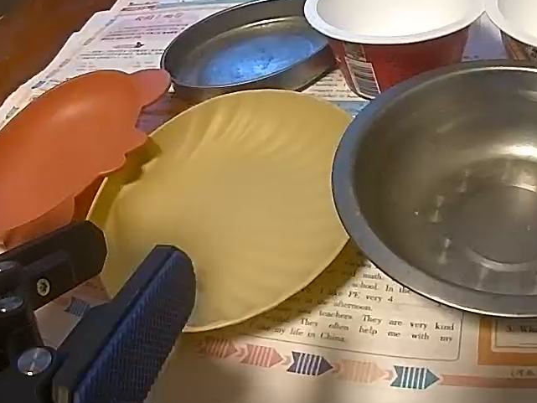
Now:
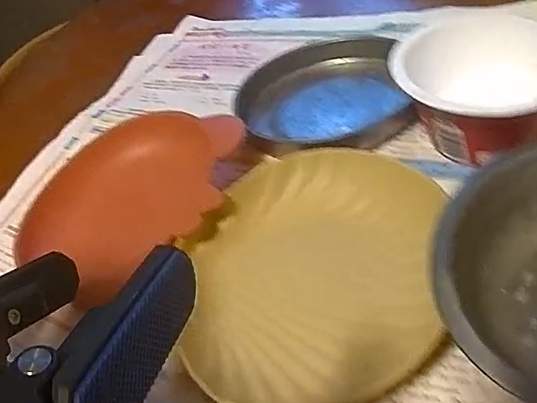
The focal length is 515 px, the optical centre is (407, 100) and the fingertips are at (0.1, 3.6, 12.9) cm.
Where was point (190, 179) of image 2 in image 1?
[119, 128]
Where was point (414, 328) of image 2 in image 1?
[324, 248]
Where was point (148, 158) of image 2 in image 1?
[81, 115]
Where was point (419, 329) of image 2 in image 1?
[329, 249]
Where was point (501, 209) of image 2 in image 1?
[405, 131]
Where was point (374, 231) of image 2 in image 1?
[290, 163]
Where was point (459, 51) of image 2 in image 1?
out of view
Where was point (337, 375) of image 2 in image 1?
[250, 296]
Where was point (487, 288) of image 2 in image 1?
[397, 210]
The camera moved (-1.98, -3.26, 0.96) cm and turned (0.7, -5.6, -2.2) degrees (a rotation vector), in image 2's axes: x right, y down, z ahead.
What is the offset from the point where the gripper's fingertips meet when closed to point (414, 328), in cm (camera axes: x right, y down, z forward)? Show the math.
Match in image 1: (324, 248)
Lens distortion: too large to triangulate
Depth by eye ≈ 20.2 cm
Right of the camera ≈ 0.3 cm
Down from the camera ≈ 9.6 cm
Offset = (right, down, depth) − fingertips = (0.3, 9.6, 20.2) − (0.1, 3.6, 12.9) = (0.2, 6.0, 7.3) cm
Between the fingers? no
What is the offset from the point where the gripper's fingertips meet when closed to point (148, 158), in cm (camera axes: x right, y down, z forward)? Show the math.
Match in image 1: (81, 115)
Lens distortion: too large to triangulate
Depth by eye ≈ 31.7 cm
Right of the camera ≈ -17.5 cm
Down from the camera ≈ 4.0 cm
Offset = (right, down, depth) − fingertips = (-17.5, 4.0, 31.7) − (0.1, 3.6, 12.9) = (-17.6, 0.4, 18.8) cm
Between the fingers? no
